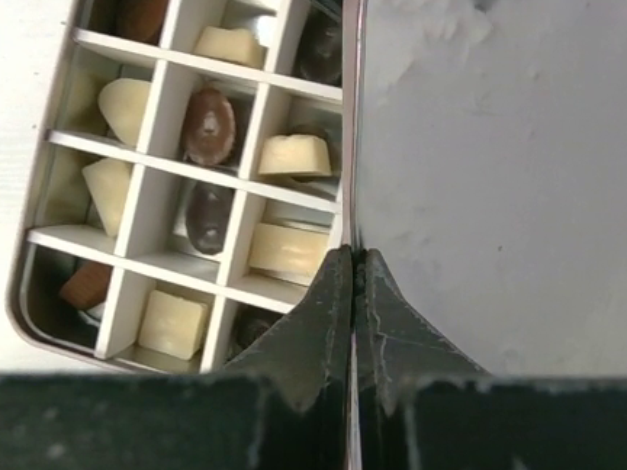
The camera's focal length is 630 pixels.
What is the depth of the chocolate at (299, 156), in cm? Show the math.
True span ≈ 2.9 cm
Edges: (261, 156), (330, 156)
Span in pixels = 330 - 261 = 69 px
Distance from the camera = focal length * true span / span in pixels = 630 * 2.9 / 69 = 26.5 cm
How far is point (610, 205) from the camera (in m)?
0.20
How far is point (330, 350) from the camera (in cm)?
8.6
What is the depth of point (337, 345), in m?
0.09
